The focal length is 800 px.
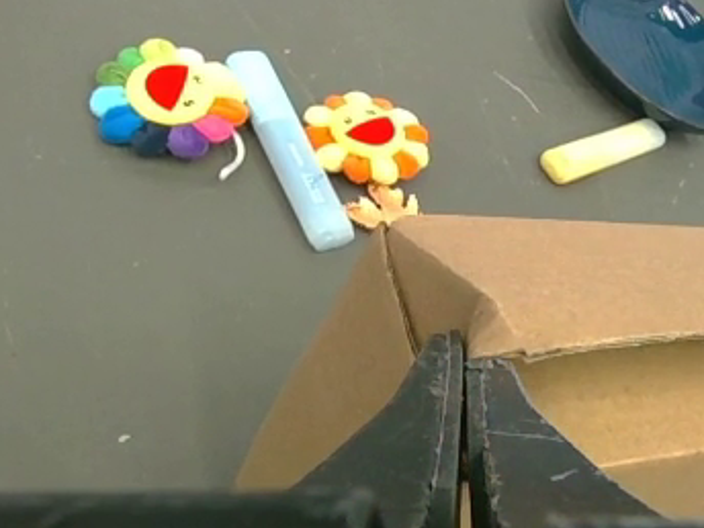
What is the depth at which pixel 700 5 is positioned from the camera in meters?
0.698

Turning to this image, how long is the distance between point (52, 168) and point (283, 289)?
11.3cm

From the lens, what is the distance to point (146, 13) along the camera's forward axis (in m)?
0.442

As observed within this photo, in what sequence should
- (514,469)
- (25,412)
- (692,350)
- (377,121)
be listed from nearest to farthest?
(514,469), (692,350), (25,412), (377,121)

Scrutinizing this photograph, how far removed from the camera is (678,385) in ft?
0.603

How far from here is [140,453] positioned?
0.314m

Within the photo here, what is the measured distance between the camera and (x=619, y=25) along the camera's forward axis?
60.1 centimetres

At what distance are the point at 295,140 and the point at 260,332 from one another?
0.344 feet

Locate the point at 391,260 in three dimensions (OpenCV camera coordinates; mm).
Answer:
(9, -1, 166)

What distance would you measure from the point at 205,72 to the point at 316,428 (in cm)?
26.0

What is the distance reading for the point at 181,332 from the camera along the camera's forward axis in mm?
347

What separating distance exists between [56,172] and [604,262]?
0.275 metres

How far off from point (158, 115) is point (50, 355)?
0.124m

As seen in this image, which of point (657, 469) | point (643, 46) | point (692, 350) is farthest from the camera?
point (643, 46)

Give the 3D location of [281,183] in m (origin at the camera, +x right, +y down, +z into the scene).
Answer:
(-0.034, -0.040, 0.402)

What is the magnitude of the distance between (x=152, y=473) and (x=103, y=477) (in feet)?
0.056

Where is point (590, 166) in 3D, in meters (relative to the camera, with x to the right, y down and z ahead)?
(0.150, -0.061, 0.489)

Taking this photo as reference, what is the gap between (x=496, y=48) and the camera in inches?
21.28

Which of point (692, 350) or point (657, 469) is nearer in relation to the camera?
point (657, 469)

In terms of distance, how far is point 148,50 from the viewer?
0.407m

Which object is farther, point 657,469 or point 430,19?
point 430,19

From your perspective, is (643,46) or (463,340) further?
(643,46)

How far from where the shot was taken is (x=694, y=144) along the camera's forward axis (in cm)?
56.7
